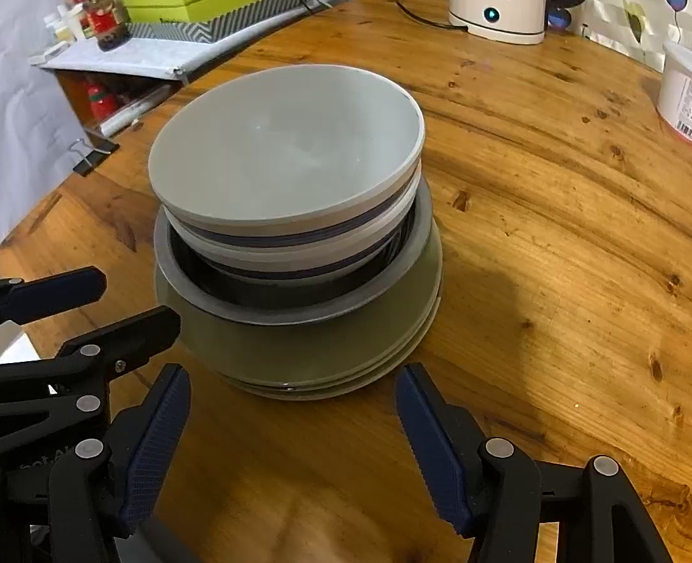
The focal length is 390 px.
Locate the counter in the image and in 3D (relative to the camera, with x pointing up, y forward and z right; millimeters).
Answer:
[577, 231], at (32, 233, 161)

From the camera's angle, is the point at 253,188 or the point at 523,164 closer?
the point at 253,188

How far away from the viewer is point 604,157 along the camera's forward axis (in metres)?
0.28

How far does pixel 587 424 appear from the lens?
164mm

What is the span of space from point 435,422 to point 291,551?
0.355ft

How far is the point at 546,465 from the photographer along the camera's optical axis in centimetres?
7.8

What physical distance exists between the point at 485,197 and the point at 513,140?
0.267ft

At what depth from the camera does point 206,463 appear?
16.6 centimetres

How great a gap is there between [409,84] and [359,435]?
322 mm

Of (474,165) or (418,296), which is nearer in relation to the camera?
(418,296)

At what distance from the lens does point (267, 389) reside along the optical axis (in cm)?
16.2

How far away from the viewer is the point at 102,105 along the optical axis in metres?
0.83

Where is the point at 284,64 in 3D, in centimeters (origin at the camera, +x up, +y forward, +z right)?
(24.8, 39.3, -6.4)

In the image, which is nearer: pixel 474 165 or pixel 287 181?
pixel 287 181

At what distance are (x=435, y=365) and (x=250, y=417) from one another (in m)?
0.10

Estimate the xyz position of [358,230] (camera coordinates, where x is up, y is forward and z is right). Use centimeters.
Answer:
(1.7, 12.7, 0.4)

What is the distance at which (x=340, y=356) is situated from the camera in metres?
0.16

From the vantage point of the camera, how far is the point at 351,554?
0.14m
